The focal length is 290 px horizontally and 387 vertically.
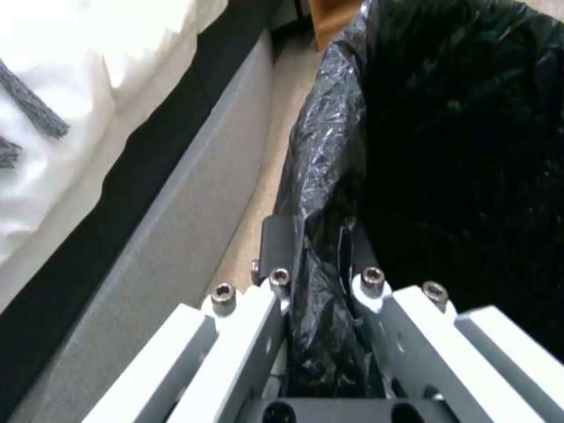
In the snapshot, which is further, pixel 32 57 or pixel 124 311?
pixel 124 311

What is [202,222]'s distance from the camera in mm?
561

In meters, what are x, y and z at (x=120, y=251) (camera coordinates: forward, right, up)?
(0.415, -0.234, -0.045)

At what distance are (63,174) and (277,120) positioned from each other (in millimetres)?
702

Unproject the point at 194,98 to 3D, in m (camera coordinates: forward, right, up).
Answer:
(0.585, -0.178, 0.171)

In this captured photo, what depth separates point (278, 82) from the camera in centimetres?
112.1

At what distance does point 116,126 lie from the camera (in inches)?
15.17

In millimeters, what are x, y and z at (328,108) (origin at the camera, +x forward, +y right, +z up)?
(128, 21, 34)

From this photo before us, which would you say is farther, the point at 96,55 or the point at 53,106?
the point at 96,55

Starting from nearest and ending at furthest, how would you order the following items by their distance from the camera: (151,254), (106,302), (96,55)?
(96,55), (106,302), (151,254)

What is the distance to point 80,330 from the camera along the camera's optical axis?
361 millimetres

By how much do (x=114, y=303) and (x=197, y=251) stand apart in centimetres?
16.8

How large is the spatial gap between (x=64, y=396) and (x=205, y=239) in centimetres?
27.8

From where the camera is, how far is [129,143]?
1.413 ft

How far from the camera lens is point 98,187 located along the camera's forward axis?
0.36 meters

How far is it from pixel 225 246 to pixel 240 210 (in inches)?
3.25

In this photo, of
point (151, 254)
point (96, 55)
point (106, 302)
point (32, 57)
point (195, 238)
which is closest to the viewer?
point (32, 57)

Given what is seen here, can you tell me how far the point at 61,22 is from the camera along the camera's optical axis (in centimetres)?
28.5

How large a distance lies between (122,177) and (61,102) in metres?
0.15

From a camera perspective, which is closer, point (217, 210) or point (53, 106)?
point (53, 106)

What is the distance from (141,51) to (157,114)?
4.40 inches

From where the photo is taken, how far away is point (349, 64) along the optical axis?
0.474 feet

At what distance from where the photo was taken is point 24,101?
251 millimetres
